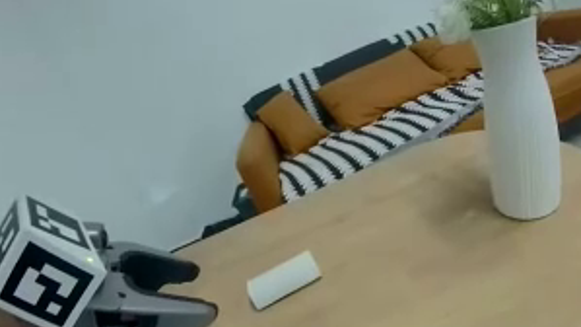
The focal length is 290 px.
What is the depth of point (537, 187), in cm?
29.2
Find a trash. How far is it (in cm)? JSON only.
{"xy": [280, 281], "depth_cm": 39.9}
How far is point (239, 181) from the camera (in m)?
1.666
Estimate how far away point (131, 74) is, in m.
1.383
